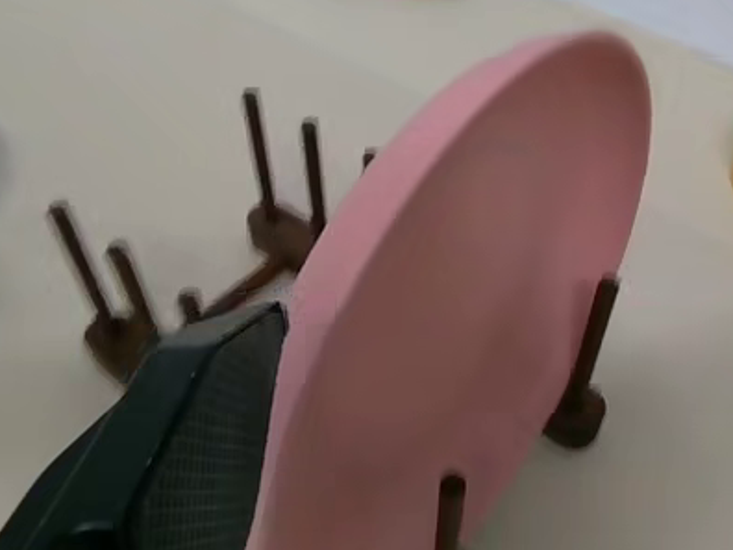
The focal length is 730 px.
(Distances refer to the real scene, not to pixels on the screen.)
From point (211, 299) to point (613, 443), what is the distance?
0.201 metres

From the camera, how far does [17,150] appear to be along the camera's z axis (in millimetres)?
450

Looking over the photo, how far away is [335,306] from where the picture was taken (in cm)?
13.0

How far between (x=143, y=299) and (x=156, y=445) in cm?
22.8

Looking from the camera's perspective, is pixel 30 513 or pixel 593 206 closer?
pixel 30 513

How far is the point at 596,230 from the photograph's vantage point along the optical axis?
263 mm

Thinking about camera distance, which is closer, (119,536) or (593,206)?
(119,536)

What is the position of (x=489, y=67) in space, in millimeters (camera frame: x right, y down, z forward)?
(27, -46, 158)

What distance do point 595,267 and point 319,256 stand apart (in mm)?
161

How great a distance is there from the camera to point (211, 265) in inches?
15.15

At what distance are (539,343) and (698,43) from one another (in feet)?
1.238

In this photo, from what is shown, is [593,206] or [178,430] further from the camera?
[593,206]

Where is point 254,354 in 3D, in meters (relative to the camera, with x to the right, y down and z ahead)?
(-0.013, 0.010, 0.092)

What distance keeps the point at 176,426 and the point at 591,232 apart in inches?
8.60

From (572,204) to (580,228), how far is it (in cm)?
1.3

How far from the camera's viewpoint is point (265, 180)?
1.193 feet

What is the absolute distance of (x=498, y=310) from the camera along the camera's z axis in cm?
24.9

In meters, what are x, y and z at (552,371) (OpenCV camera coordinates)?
(0.073, 0.038, 0.281)

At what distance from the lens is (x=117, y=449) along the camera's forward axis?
2.65 inches

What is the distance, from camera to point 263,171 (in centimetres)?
36.0

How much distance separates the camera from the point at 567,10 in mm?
573
